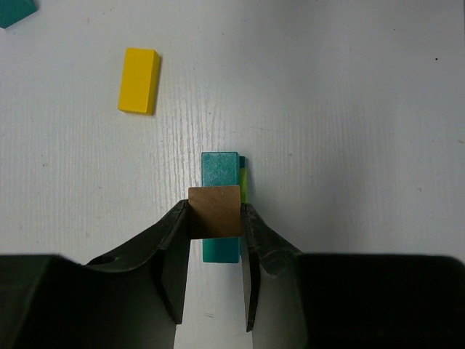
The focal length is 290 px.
Order the long teal block at column 220, row 166 and the yellow block at column 141, row 68 by distance to the camera: which is closest? -> The long teal block.
Any idea how wide the yellow block at column 141, row 68 is? -> Approx. 26 mm.
What is the longest dimension of the yellow block at column 141, row 68? -> Approx. 50 mm.
